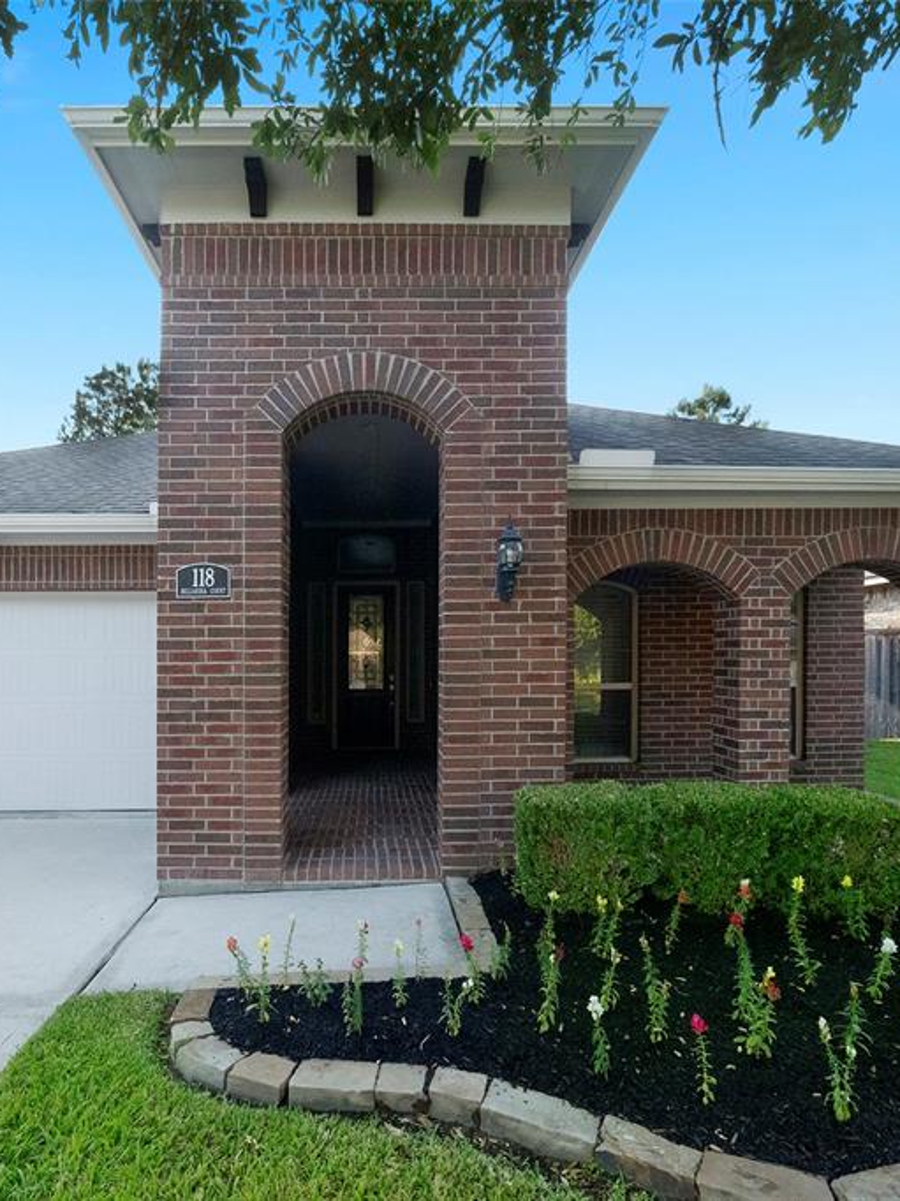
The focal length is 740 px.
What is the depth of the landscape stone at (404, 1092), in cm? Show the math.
Endpoints: (374, 1088), (426, 1088)
Actual span ≈ 17.5 cm
Span in pixels = 426 - 374 = 52 px
Depth = focal length * actual span / span in pixels = 740 * 17.5 / 52 = 249.0 cm
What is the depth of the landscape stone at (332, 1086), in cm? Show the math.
Endpoints: (288, 1083), (374, 1088)
Actual span ≈ 29.7 cm
Span in pixels = sqrt((374 - 288)^2 + (1088 - 1083)^2) = 86 px
Depth = focal length * actual span / span in pixels = 740 * 29.7 / 86 = 255.6 cm
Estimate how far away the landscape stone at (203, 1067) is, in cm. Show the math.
Endpoints: (177, 1048), (226, 1076)
Actual span ≈ 21.1 cm
Span in pixels = sqrt((226 - 177)^2 + (1076 - 1048)^2) = 56 px
Depth = focal length * actual span / span in pixels = 740 * 21.1 / 56 = 278.8 cm
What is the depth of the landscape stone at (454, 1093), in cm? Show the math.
Endpoints: (428, 1091), (482, 1102)
Actual span ≈ 18.6 cm
Span in pixels = sqrt((482 - 428)^2 + (1102 - 1091)^2) = 55 px
Depth = focal length * actual span / span in pixels = 740 * 18.6 / 55 = 250.3 cm
